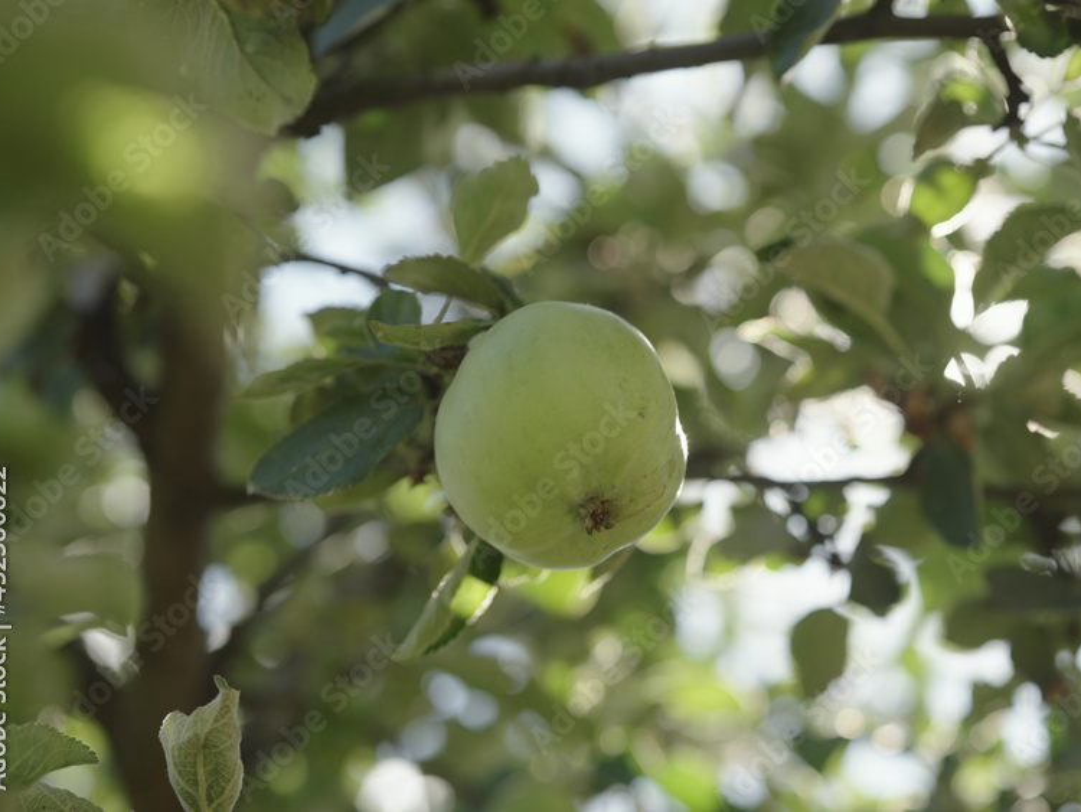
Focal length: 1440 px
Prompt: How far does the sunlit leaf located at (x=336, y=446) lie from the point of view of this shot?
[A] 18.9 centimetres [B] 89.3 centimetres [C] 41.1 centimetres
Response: [C] 41.1 centimetres

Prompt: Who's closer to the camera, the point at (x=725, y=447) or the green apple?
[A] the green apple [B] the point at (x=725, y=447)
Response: [A] the green apple

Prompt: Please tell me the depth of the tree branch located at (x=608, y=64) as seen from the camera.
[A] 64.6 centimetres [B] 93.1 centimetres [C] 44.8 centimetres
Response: [C] 44.8 centimetres

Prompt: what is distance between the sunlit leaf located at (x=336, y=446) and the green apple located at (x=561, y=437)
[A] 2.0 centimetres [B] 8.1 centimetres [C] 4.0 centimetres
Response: [B] 8.1 centimetres

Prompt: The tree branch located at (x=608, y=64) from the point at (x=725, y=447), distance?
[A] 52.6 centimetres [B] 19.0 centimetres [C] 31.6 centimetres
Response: [B] 19.0 centimetres

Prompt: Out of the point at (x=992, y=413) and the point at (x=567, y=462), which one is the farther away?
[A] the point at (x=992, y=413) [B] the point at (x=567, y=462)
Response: [A] the point at (x=992, y=413)

